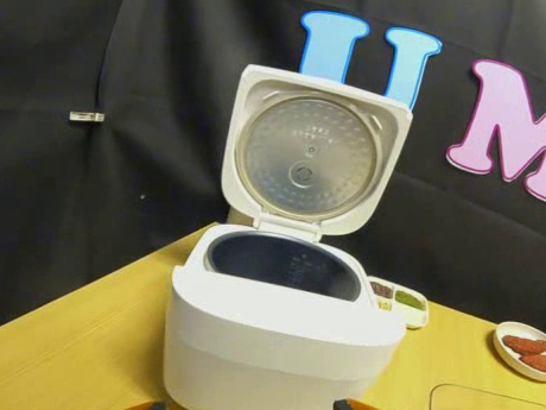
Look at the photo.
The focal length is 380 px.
The lid at pixel 316,132 measures twenty-four centimetres across.
The lid at pixel 316,132 has a depth from the camera of forty-nine centimetres.
